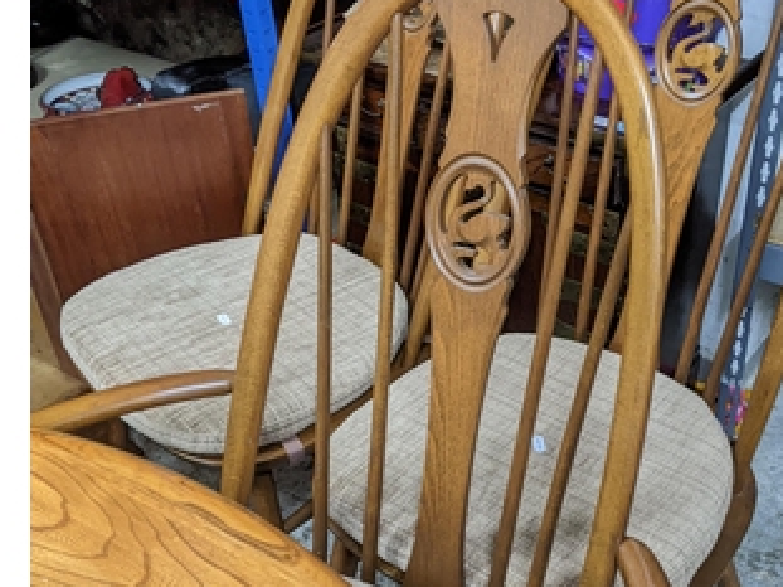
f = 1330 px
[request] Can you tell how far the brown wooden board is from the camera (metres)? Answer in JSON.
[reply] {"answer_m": 1.62}
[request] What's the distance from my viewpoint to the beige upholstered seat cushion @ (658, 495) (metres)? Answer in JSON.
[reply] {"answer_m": 1.24}
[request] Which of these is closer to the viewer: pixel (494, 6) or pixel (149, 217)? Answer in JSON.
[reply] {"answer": "pixel (494, 6)"}
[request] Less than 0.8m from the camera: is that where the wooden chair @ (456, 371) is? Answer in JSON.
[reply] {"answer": false}
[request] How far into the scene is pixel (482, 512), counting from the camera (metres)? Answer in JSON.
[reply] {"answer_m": 1.21}
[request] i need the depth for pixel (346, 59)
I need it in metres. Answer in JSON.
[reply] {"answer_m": 1.04}
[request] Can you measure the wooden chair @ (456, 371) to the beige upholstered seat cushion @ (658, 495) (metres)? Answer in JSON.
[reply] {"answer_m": 0.27}
